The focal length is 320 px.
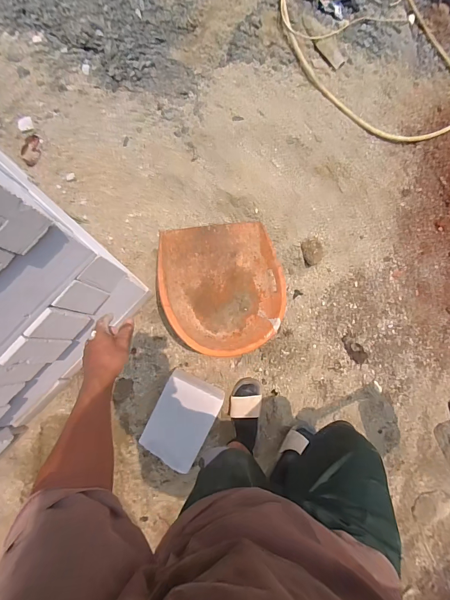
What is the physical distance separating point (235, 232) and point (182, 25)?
3.013 ft

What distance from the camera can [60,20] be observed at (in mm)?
1302

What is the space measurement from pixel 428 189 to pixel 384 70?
0.588m

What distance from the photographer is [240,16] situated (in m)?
1.278

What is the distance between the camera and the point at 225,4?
1.282 meters

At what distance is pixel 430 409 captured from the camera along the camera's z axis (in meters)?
1.275

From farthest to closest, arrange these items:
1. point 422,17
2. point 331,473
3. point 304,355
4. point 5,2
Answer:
1. point 422,17
2. point 5,2
3. point 304,355
4. point 331,473

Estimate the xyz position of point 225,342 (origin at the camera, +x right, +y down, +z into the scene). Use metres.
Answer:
(0.001, 0.146, 1.108)

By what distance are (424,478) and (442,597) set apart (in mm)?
467

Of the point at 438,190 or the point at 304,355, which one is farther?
the point at 438,190

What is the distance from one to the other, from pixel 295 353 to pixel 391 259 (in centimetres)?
58.4

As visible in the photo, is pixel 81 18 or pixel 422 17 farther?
pixel 422 17

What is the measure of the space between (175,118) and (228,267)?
63.4 centimetres

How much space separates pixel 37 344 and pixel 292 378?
816 mm

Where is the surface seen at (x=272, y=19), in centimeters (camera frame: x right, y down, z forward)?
(18.9, -112.4, 129.0)

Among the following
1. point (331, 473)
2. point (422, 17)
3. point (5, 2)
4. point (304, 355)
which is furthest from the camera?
point (422, 17)

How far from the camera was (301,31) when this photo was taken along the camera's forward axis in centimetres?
133.2

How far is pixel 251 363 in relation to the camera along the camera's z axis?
1184 mm

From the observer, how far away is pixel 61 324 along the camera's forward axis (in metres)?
0.779

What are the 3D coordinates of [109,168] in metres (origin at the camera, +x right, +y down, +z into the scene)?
(-0.446, -0.506, 1.241)

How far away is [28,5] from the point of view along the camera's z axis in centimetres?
132.0

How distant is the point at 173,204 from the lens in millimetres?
1235
